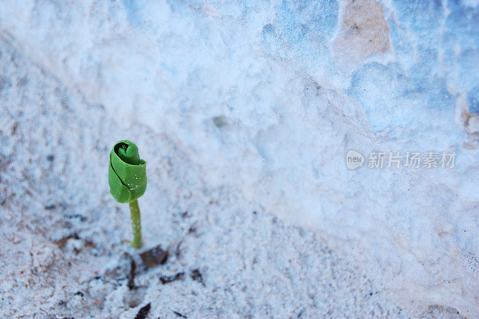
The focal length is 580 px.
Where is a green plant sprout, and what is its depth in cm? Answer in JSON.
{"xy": [127, 181], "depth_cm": 23.1}
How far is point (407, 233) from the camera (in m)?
0.26
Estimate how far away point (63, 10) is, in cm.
27.5
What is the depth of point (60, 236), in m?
0.26
